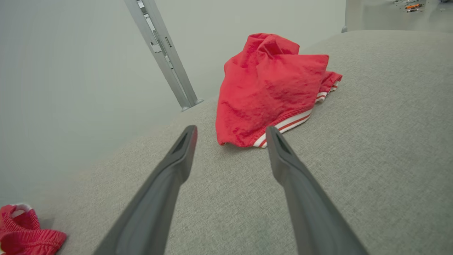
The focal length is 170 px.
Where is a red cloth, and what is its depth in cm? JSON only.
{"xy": [277, 80], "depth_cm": 23.2}
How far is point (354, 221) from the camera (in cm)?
14.5
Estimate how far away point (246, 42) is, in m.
0.317
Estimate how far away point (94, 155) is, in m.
0.634
